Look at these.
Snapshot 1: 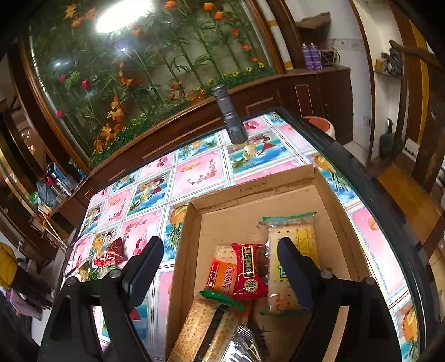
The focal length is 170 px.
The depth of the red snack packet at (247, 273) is 0.152 m.
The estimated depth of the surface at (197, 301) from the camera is 0.144 m.
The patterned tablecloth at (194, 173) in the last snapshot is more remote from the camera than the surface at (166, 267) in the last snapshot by 0.156 m.
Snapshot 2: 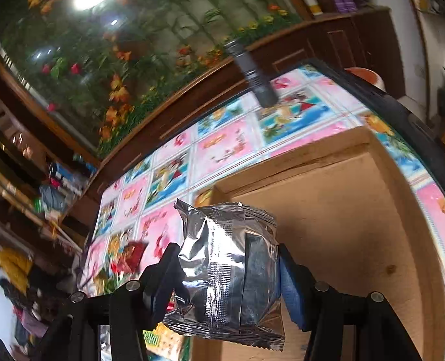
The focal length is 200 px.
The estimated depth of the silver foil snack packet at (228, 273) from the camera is 0.090 m.
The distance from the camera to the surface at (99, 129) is 1.240 m.
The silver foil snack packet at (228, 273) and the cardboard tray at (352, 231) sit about 0.136 m from each other.
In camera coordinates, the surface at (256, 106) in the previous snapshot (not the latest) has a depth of 1.127 m.
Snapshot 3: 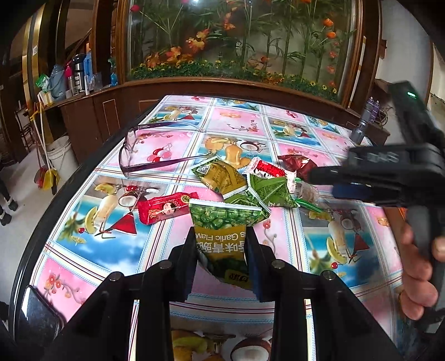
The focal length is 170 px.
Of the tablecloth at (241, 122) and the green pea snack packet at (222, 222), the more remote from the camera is the tablecloth.
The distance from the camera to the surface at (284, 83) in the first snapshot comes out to 1.012 m.
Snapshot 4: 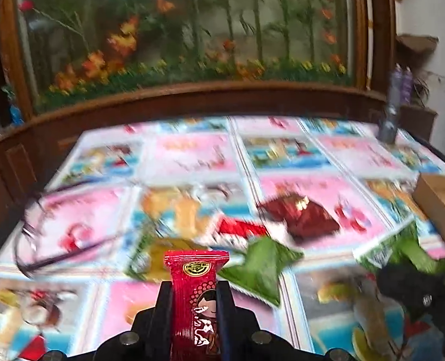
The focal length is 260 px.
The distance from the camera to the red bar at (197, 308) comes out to 0.107 m.
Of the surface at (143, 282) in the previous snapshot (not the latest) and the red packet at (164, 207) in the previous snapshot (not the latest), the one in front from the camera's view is the surface at (143, 282) in the previous snapshot (not the latest).
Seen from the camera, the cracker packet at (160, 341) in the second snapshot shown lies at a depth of 0.165 m.
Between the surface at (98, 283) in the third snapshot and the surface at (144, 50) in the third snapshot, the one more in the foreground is the surface at (98, 283) in the third snapshot.
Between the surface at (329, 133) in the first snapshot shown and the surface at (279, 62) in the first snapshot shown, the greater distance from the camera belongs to the surface at (279, 62) in the first snapshot shown.
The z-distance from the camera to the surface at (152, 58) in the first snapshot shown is 0.848 m.
